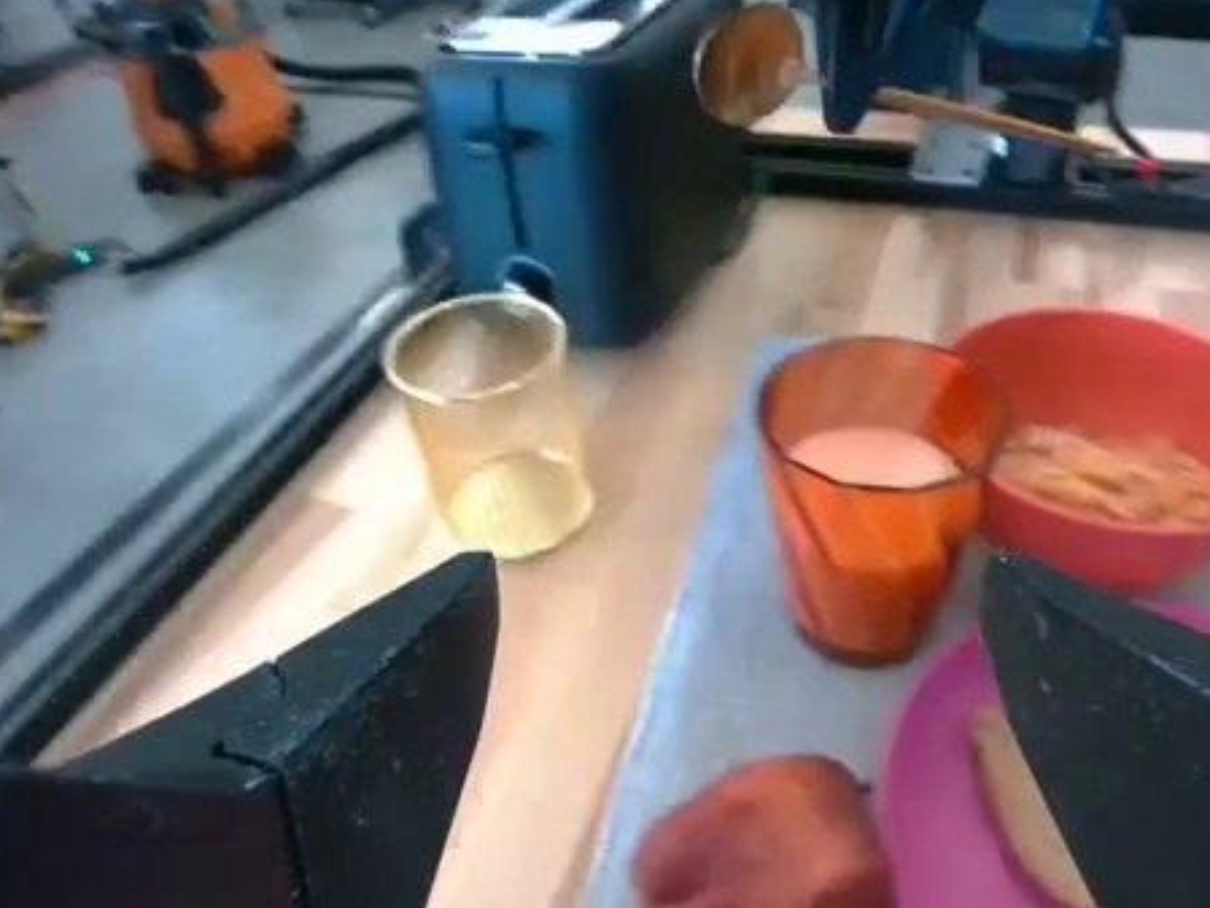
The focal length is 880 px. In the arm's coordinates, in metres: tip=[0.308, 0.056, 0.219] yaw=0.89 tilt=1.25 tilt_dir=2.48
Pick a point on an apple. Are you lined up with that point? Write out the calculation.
Apple: at (750, 828)
Spot straight below the gripper: below the image
Gap right in the image ≈ 0.005 m
Gap up in the image ≈ 0.056 m
Image right, in the arm's axes = (cos(yaw), sin(yaw)) = (cos(0.89), sin(0.89)) = (0.629, 0.777)
Image up, in the arm's axes = (-sin(yaw), cos(yaw)) = (-0.777, 0.629)
Move = gap right · image right + gap up · image up = 0.005 · (0.629, 0.777) + 0.056 · (-0.777, 0.629) = (-0.040, 0.039) m
Goal = tip + move = (0.308, 0.056) + (-0.040, 0.039) = (0.268, 0.095) m
Length of the move = √((-0.040)² + 0.039²) = 0.056 m
Lined up (within 0.02 m)? 0.056 ≥ 0.02, so no
